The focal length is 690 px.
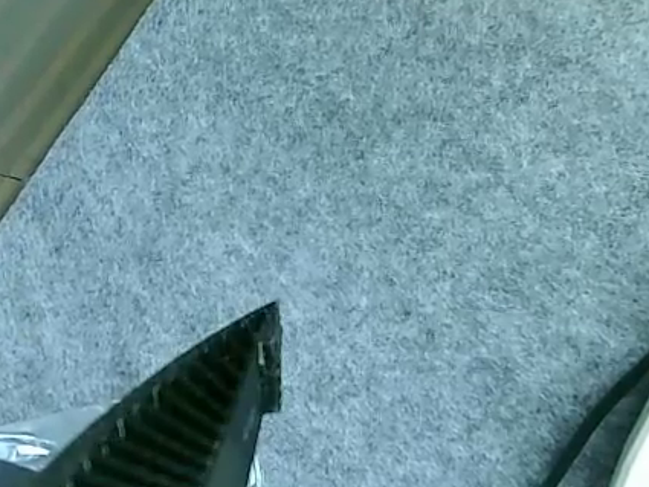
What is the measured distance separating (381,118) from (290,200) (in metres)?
0.042

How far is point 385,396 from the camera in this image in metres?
0.227

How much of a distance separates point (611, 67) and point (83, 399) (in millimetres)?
219

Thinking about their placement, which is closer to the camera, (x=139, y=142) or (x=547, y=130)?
(x=547, y=130)

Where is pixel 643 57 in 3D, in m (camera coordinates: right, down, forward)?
(0.095, -0.056, 0.207)

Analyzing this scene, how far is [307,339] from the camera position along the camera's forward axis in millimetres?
237

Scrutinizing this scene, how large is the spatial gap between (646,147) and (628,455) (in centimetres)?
8.8

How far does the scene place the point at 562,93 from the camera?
0.702 ft

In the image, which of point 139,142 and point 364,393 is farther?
point 139,142

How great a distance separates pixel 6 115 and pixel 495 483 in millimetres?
247

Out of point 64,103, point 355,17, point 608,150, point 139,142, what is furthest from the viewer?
point 64,103

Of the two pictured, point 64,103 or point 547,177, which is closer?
point 547,177

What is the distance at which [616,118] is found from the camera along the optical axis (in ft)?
0.685

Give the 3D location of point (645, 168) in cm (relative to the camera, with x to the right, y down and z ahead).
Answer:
(9.5, -2.2, 20.5)

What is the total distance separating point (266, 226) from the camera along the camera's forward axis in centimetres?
24.5

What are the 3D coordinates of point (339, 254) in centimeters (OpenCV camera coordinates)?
(0.5, 0.4, 23.5)

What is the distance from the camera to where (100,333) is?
26.5cm

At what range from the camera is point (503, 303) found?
217mm

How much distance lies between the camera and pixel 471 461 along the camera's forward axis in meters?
0.217

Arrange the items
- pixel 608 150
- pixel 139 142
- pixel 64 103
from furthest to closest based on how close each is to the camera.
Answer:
1. pixel 64 103
2. pixel 139 142
3. pixel 608 150

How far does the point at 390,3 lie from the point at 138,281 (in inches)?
5.38

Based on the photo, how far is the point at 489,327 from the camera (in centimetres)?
21.8

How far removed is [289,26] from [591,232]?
125 mm
